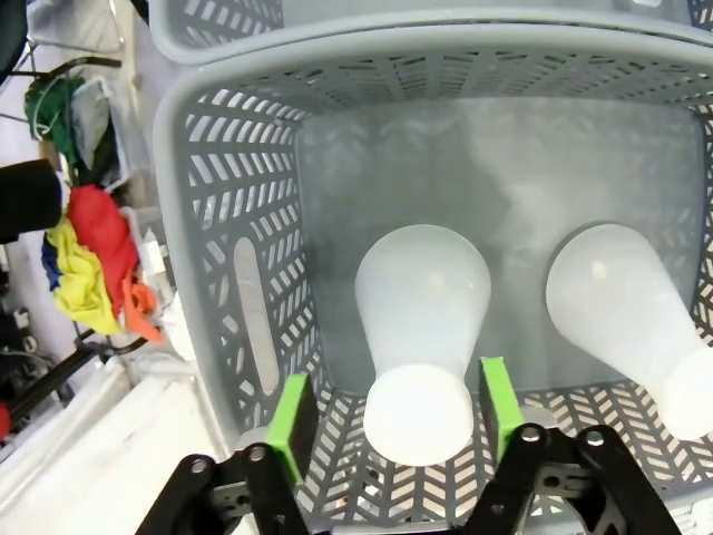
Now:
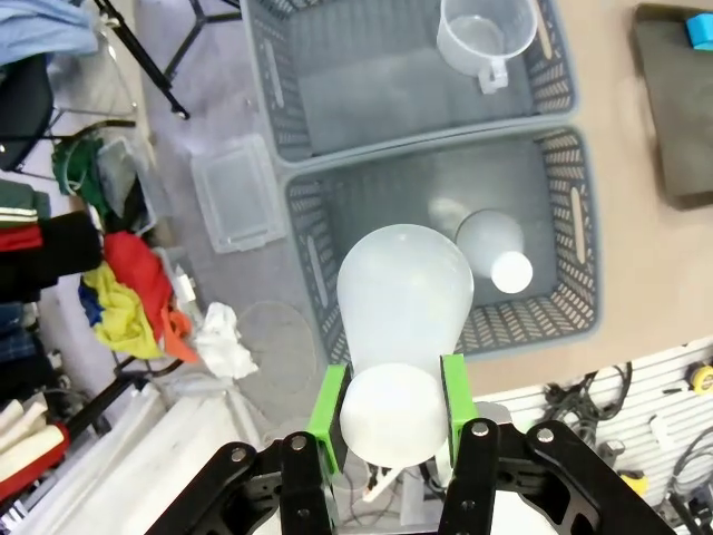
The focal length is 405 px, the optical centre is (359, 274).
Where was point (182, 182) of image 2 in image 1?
hidden
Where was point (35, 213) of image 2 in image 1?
out of view
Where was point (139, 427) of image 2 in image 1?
[97, 407]
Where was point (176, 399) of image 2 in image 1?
[141, 377]
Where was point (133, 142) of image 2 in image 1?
[114, 83]
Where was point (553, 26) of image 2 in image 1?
out of view
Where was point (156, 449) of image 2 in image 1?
[109, 438]
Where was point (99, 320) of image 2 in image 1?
[58, 285]
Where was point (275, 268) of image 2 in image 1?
hidden
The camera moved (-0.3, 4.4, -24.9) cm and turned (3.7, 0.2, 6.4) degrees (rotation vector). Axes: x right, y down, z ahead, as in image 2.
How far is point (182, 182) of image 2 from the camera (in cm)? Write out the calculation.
Same point in image 1: hidden, so can't triangulate
Depth ≈ 144.1 cm
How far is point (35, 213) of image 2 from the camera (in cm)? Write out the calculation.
Same point in image 1: out of view, so can't triangulate
Depth ≈ 79.5 cm
